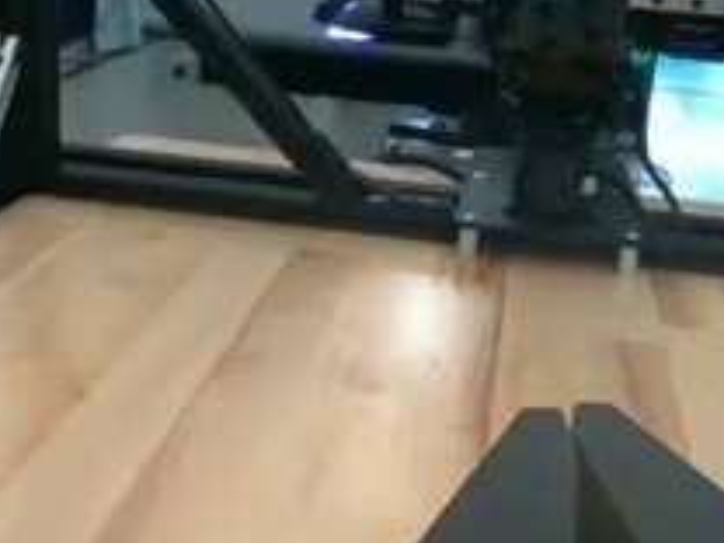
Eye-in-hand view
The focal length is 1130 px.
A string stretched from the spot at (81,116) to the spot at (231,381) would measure 16 in.
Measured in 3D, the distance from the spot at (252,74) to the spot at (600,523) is 27 in.
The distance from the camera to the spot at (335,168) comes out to 30 in.
